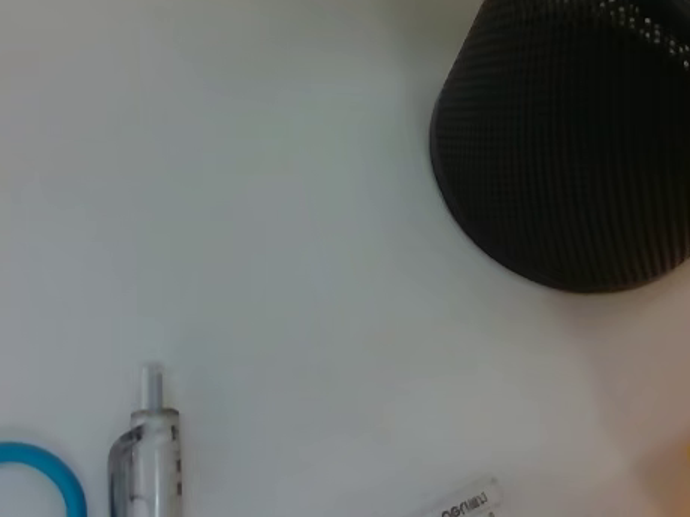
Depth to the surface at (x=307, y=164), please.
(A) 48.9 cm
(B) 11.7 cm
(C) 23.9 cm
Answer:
C
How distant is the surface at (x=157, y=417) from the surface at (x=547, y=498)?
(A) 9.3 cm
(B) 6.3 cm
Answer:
A
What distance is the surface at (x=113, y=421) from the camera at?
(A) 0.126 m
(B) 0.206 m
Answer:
B
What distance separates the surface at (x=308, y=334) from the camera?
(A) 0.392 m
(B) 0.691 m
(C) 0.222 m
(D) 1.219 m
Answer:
C
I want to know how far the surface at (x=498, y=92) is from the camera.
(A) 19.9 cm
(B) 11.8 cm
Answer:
A
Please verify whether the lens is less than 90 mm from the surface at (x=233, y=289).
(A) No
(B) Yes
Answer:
A
